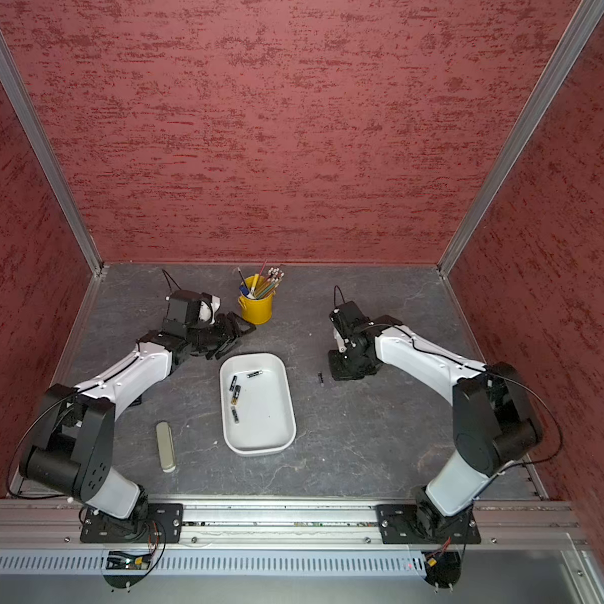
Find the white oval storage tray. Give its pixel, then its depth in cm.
(255, 389), 94.4 cm
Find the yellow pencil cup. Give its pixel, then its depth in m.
(260, 310), 1.042 m
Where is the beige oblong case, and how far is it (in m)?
(168, 458), 0.810 m
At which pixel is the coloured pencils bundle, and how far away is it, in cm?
(264, 283), 98.5 cm
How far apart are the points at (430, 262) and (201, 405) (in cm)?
91.9
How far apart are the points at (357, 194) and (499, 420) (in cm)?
73.4
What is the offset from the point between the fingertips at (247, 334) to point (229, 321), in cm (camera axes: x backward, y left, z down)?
7.8, 3.7, -3.6
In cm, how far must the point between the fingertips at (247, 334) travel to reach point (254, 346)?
17.4
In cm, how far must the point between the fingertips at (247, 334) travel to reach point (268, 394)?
17.7
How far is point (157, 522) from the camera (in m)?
0.752
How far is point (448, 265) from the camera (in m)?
1.238
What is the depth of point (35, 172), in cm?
93.5
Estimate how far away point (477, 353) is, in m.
1.084
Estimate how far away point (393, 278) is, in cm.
120.2
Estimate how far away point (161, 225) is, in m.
1.148
